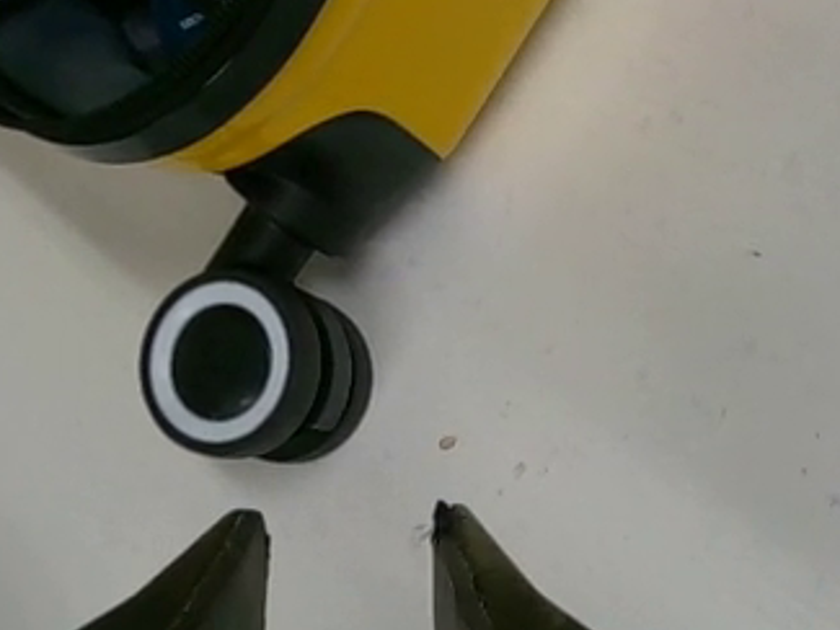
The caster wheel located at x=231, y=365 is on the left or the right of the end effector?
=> left
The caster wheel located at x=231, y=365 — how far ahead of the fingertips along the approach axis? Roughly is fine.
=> 11 cm
